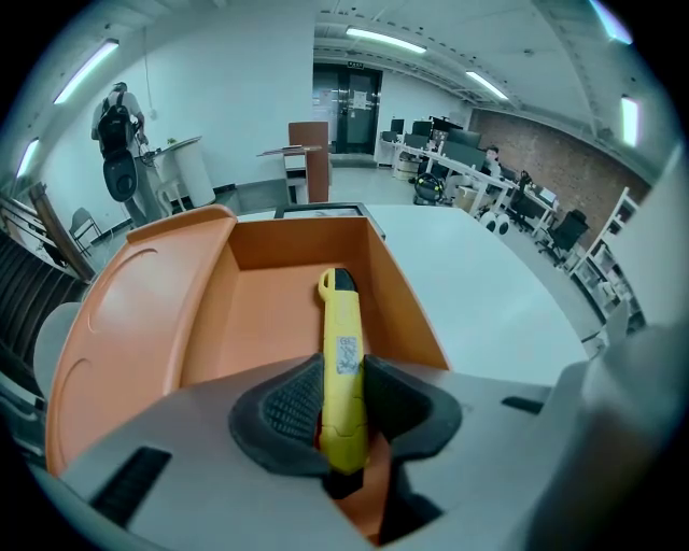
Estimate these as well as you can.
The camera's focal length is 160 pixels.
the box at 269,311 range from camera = 14 cm
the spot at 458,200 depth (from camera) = 174 cm
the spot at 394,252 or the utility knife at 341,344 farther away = The spot at 394,252
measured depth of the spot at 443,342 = 12 cm
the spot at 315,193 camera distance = 207 cm
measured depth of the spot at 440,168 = 252 cm
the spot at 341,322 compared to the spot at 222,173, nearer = The spot at 341,322
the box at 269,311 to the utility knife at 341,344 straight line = 7 cm
